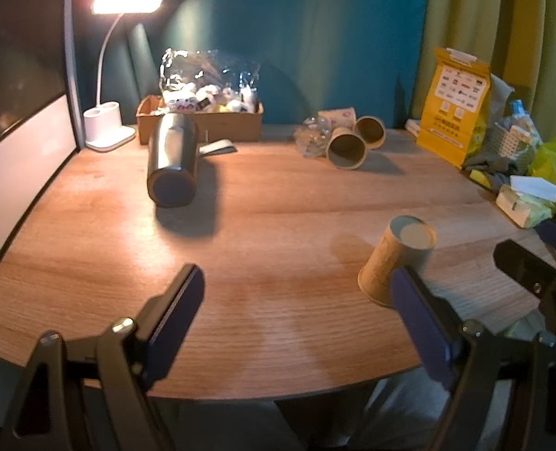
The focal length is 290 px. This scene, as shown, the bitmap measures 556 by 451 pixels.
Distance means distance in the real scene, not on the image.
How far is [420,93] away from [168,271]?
0.755 metres

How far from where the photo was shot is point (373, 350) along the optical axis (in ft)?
0.799

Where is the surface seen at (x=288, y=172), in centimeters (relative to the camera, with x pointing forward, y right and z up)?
(48.2, 1.8, 9.1)

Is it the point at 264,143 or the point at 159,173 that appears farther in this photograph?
the point at 264,143

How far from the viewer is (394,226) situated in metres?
0.262

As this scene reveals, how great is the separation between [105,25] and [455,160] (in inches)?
32.42

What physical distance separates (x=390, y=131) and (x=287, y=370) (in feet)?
2.186

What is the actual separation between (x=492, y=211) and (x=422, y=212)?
0.173 m

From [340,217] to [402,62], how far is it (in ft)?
1.669

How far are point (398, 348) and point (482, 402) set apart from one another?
0.735 feet

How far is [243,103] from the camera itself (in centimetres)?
55.7

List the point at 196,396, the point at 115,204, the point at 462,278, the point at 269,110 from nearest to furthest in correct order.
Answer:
the point at 196,396, the point at 462,278, the point at 115,204, the point at 269,110

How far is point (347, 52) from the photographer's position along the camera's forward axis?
566 millimetres

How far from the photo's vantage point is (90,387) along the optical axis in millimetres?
177

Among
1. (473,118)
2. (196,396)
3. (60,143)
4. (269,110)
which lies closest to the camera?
(196,396)

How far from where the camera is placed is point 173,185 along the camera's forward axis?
1.163ft

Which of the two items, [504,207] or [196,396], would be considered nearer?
[196,396]

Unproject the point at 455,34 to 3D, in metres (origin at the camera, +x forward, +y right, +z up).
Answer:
(0.517, 0.469, 0.496)

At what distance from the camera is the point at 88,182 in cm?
40.4

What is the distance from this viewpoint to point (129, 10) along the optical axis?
1.177 ft

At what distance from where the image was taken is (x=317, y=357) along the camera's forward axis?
23.8cm

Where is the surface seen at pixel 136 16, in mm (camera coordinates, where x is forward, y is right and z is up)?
(398, -291, 401)

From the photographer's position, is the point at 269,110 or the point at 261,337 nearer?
the point at 261,337
